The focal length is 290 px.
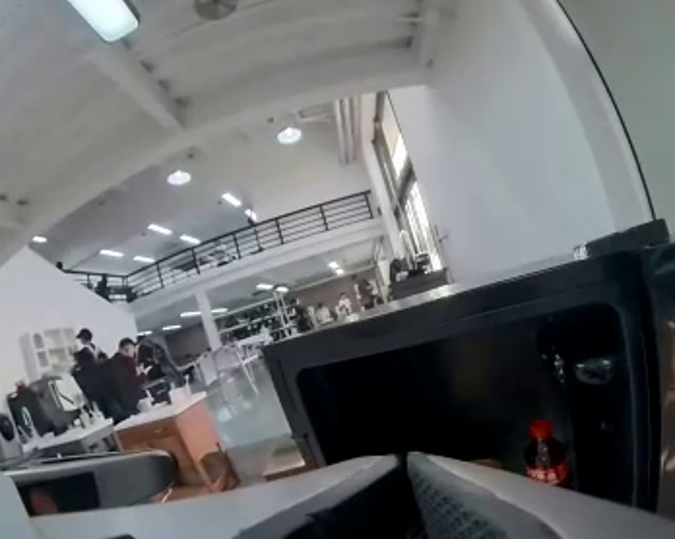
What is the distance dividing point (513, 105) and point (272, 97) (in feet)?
6.466

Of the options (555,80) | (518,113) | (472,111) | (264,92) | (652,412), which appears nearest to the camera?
(652,412)

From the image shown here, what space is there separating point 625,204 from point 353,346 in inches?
55.03

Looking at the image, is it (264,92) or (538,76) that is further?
(264,92)

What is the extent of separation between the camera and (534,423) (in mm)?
333

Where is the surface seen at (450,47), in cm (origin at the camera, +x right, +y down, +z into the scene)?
(78.2, -175.4, 191.0)

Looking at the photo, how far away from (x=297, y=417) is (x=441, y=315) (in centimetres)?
21.9

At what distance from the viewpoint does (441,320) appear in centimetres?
23.2

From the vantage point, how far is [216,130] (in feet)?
8.454

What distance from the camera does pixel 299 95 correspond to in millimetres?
2484

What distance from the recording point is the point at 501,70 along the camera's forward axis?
1433 mm

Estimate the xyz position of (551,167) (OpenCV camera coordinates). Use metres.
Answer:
(1.088, -0.577, 1.256)

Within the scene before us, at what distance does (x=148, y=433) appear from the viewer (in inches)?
72.33

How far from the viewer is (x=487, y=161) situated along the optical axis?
6.190ft

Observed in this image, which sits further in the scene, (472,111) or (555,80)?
(472,111)

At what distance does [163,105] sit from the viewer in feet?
7.302

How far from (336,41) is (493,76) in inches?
57.36

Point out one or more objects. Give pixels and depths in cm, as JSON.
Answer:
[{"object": "red-capped bottle", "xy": [544, 448], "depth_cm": 30.8}]
